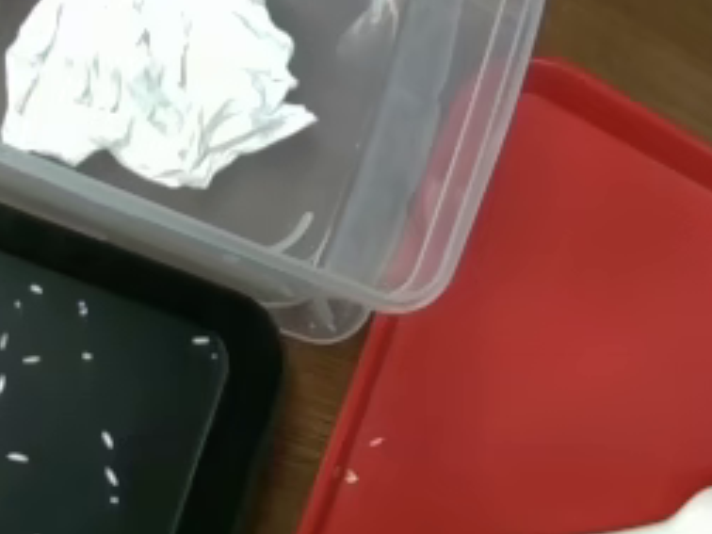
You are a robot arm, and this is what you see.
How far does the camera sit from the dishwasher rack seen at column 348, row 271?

not in the image

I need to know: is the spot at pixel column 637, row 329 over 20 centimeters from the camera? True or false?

true

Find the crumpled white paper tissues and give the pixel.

column 151, row 38

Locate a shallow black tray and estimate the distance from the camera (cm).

column 151, row 459, 33.9 centimeters

